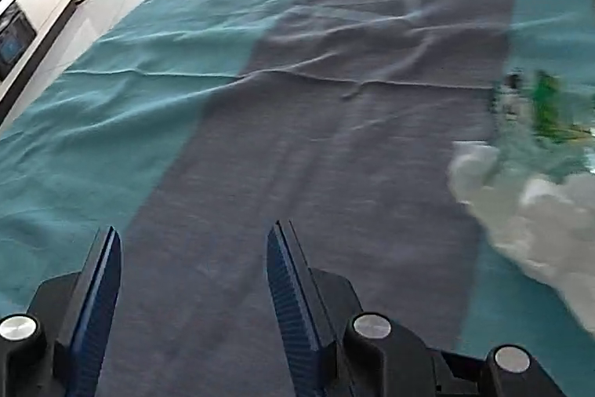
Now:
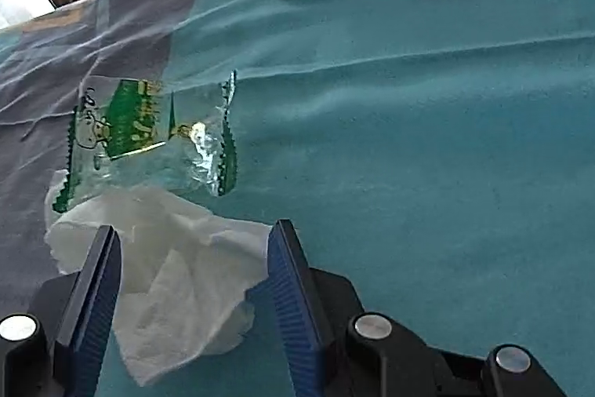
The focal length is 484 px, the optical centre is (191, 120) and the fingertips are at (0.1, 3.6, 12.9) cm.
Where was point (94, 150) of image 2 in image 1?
[529, 130]
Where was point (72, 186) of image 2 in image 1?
[507, 161]
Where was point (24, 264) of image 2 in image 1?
[388, 234]
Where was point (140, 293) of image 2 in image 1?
[591, 273]
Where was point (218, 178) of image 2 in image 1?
out of view
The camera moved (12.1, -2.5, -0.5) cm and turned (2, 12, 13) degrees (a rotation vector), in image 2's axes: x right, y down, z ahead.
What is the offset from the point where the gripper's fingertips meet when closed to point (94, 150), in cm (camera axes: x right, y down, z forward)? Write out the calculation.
Same point in image 1: (529, 130)
Lens distortion: too large to triangulate
Depth ≈ 16.7 cm
Right of the camera = (x - centre x) * depth / focal length = (94 - 191) * 16.7 / 484 = -3.3 cm
Down from the camera = (y - centre y) * depth / focal length = (150 - 120) * 16.7 / 484 = 1.0 cm
Offset = (right, down, depth) - fingertips = (-3.3, 1.0, 16.7) - (0.1, 3.6, 12.9) = (-3.4, -2.6, 3.8) cm
Between the fingers? no
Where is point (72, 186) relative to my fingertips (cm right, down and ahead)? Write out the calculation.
Same point in image 1: (507, 161)
Lens distortion: too large to triangulate
Depth ≈ 16.4 cm
Right of the camera ≈ -4.2 cm
Down from the camera ≈ 2.3 cm
Offset = (right, down, depth) - fingertips = (-4.2, 2.3, 16.4) - (0.1, 3.6, 12.9) = (-4.3, -1.3, 3.5) cm
Between the fingers? no
